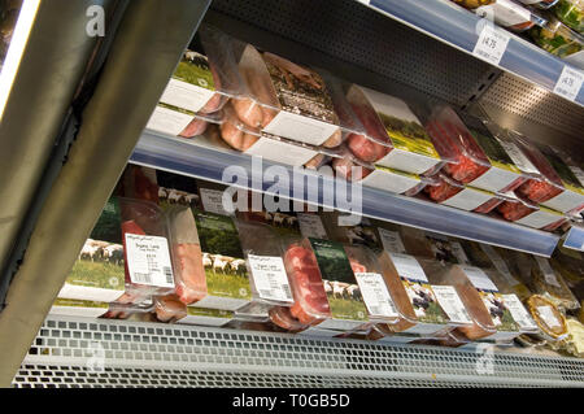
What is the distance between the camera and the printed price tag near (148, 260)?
About 170.4 cm from the camera.
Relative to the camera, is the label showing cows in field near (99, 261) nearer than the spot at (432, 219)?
yep
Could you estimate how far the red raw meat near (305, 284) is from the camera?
Looks like 186.5 cm.
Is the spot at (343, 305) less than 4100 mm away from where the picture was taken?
yep
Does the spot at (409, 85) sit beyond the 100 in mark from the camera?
nope
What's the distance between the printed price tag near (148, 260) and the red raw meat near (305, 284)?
That's roughly 32.5 cm.
